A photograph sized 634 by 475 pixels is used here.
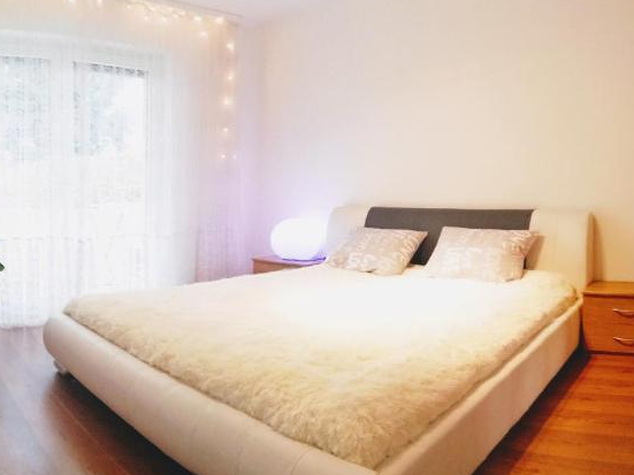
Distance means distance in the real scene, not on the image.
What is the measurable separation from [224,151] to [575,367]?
3.28 m

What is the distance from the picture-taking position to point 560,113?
13.0ft

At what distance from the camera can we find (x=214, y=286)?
3315mm

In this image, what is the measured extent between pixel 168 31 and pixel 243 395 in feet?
12.9

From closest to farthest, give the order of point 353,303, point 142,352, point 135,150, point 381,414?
point 381,414 → point 142,352 → point 353,303 → point 135,150

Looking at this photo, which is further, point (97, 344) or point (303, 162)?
point (303, 162)

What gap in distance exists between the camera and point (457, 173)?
438cm

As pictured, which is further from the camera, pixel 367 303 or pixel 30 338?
pixel 30 338

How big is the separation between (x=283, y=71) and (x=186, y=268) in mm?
2004

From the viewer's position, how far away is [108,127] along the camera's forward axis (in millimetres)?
4556

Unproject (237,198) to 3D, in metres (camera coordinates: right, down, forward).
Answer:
(-0.74, -0.36, 5.42)

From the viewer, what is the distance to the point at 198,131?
5082mm

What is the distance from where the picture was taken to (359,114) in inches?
193

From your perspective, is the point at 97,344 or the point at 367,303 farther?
the point at 367,303

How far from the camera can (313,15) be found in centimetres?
519

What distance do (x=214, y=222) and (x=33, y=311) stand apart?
1.72 metres

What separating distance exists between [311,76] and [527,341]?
331cm

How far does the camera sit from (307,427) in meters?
1.53

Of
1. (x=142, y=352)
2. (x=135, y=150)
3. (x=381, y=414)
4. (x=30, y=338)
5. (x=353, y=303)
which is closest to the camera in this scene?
(x=381, y=414)

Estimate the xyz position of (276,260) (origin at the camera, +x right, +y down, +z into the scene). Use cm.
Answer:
(-34, 19, 486)

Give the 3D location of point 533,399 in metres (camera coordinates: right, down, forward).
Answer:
(0.90, 0.68, 2.61)

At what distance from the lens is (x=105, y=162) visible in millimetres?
4551

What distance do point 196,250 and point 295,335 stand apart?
3.06 m
